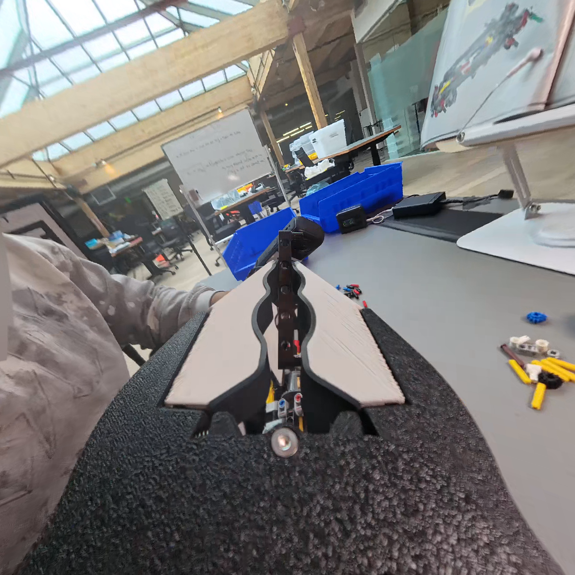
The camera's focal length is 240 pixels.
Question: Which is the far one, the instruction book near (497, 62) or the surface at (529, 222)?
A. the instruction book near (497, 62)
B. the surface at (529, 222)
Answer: B

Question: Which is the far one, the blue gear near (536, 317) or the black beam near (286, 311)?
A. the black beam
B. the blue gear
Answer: B

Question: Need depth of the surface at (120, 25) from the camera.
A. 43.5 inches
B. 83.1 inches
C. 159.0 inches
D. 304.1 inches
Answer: C

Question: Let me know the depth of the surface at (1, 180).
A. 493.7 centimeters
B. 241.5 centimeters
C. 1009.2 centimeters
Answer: A

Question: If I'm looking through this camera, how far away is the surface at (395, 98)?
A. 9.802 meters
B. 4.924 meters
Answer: B

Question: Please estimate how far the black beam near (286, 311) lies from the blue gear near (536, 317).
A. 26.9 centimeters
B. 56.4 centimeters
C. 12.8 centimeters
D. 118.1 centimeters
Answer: A

